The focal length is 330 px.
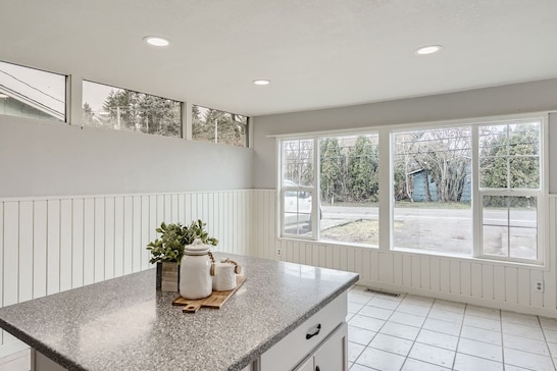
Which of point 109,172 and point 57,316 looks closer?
point 57,316

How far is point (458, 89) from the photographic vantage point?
11.5 feet

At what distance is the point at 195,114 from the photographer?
171 inches

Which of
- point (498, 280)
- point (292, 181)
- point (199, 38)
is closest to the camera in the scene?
point (199, 38)

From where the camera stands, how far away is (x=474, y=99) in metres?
3.51

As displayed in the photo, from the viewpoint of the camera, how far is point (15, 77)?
281 centimetres

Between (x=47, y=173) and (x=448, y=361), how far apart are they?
3613mm

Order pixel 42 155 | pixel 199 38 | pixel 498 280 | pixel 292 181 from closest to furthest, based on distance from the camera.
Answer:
1. pixel 199 38
2. pixel 42 155
3. pixel 498 280
4. pixel 292 181

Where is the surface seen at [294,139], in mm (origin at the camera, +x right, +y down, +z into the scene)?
(238, -687, 4831)

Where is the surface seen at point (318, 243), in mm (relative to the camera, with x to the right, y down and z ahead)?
(567, 802, 4576)

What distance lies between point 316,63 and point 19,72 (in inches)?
99.0

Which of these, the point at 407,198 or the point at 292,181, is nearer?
the point at 407,198

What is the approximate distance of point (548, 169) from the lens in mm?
3170

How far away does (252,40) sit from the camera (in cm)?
230

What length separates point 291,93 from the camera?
3.74 m

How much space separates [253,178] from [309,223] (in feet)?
3.82

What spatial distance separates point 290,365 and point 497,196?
3240mm

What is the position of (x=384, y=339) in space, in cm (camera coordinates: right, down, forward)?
(91, 133, 282)

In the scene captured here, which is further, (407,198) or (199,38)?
(407,198)

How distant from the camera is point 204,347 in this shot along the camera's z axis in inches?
40.5

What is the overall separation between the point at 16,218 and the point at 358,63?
307 cm

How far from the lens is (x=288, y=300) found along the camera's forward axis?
1.41 m

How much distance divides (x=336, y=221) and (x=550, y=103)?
269 cm
